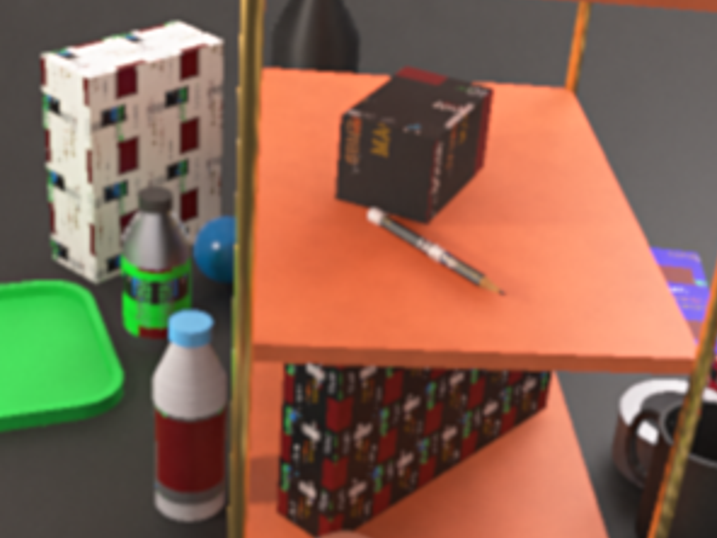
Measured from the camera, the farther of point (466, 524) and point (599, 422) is point (599, 422).
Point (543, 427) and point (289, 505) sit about 26.0cm from each other.
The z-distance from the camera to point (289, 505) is 100.3cm.
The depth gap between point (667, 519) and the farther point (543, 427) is 26.8cm.
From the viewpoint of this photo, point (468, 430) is 107.7cm away.
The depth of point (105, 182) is 128.8cm.
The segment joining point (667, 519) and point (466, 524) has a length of 19.5cm.
